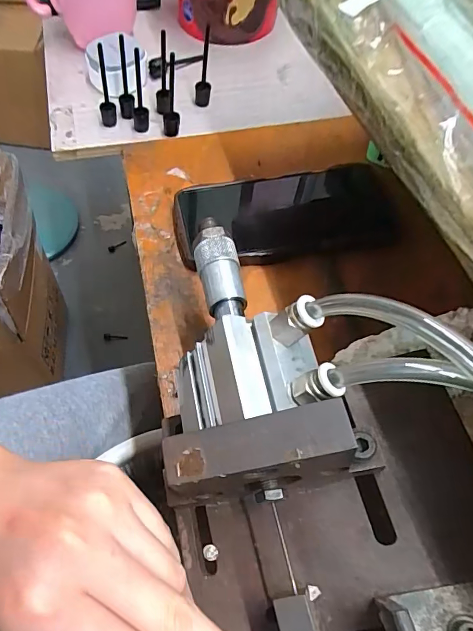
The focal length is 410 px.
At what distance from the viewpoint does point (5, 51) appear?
122.5cm

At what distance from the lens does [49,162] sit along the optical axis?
1.238 metres

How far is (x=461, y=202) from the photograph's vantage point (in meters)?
0.182

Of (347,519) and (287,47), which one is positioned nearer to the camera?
(347,519)

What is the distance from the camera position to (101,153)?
410 mm

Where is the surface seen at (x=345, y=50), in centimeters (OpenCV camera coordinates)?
(4.7, -12.4, 24.4)

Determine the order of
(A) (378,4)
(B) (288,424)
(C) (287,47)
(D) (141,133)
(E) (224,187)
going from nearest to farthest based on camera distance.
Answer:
(B) (288,424)
(A) (378,4)
(E) (224,187)
(D) (141,133)
(C) (287,47)

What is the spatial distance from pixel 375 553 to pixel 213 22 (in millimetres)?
529

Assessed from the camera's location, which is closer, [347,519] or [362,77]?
[347,519]

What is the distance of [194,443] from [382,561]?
0.351 ft

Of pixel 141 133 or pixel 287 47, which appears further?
pixel 287 47

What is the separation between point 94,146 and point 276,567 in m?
0.381

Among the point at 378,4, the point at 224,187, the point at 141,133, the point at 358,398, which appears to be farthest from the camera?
the point at 141,133

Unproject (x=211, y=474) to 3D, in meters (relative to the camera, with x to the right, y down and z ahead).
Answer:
(-0.011, 0.061, 0.146)

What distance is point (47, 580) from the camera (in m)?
0.104

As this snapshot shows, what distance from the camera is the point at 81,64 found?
18.13 inches

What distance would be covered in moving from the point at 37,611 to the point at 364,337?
225 millimetres

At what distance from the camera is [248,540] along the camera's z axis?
0.634 ft

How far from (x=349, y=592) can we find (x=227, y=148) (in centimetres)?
35.8

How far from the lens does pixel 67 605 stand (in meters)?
0.105

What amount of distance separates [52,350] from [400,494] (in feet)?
2.829

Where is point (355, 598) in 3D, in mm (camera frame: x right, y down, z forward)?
(52, 129, 175)

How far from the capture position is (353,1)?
25.6 cm
